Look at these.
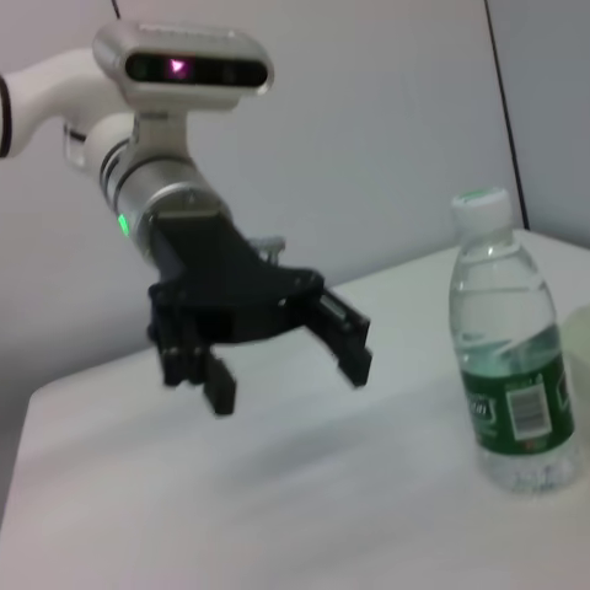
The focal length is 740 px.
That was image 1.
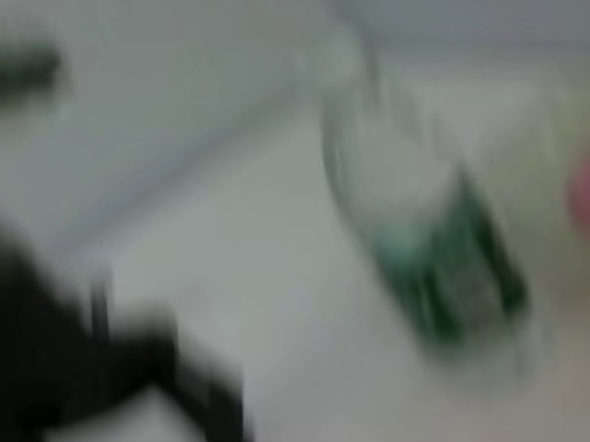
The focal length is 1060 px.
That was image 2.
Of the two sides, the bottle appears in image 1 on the right.
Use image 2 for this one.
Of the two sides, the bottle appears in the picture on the right.
